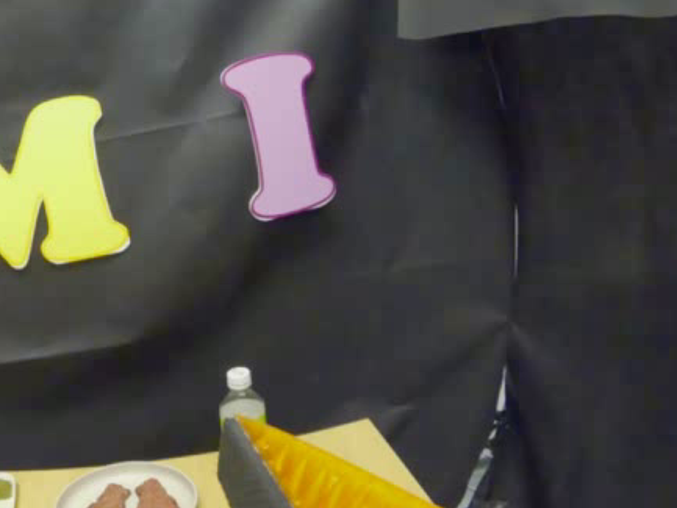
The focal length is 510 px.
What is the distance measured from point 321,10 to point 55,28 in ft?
1.71

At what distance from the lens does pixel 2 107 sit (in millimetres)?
703

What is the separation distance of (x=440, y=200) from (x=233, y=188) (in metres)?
0.43

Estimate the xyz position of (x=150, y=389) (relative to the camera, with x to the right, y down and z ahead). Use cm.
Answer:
(-33.7, 29.8, 88.5)

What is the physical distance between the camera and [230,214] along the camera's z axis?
0.89 metres

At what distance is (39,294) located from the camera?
77.2 cm

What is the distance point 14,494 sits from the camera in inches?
23.60

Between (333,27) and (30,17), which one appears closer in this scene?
(30,17)

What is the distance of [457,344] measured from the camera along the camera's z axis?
110.3 cm

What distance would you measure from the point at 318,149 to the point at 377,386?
1.854ft

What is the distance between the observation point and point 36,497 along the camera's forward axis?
613 millimetres

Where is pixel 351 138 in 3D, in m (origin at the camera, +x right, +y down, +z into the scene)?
(0.035, -0.248, 0.977)

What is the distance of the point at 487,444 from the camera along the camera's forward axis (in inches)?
47.71

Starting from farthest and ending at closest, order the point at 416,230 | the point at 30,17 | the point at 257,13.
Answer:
the point at 416,230 → the point at 257,13 → the point at 30,17

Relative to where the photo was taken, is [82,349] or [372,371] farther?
[372,371]

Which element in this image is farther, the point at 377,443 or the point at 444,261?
the point at 444,261

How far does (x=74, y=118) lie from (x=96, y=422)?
2.172 ft

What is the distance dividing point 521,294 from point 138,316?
80.5cm

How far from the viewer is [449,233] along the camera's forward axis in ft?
3.46

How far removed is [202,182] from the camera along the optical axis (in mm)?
862

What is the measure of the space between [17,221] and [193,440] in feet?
1.98

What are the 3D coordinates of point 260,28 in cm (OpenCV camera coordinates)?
(-11.4, -48.5, 88.7)

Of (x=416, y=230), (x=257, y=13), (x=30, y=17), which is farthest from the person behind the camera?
(x=416, y=230)
